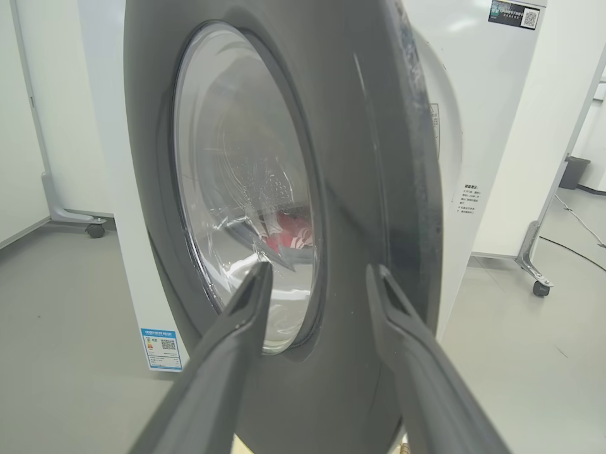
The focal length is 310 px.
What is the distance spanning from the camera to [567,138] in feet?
3.156

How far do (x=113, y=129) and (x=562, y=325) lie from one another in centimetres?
127.3

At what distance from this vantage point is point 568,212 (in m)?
2.104

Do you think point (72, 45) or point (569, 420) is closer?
point (569, 420)

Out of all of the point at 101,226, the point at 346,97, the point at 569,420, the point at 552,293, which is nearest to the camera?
the point at 346,97

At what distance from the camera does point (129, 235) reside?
20.41 inches

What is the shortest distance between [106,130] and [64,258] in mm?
857

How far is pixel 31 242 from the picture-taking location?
1.174 metres

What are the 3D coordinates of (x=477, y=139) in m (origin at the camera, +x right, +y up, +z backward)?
(0.247, 0.124, -0.425)

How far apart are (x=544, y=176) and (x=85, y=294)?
152.7 cm

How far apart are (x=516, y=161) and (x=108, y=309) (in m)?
1.348

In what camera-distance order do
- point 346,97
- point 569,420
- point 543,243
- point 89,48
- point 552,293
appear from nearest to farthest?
point 346,97, point 89,48, point 569,420, point 552,293, point 543,243

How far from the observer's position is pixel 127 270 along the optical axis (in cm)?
54.7

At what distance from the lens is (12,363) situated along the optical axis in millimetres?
665

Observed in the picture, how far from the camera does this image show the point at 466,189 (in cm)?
45.3

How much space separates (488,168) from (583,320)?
92.1 cm

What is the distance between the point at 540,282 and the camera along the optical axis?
1.057 metres

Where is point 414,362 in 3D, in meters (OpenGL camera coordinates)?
(0.026, -0.032, -0.070)

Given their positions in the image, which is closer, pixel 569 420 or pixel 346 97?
pixel 346 97

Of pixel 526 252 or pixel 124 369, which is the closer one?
pixel 124 369

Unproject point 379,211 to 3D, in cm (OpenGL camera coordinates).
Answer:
(2.8, 0.5, -11.1)

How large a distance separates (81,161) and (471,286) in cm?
146.5

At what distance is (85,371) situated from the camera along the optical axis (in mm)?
663
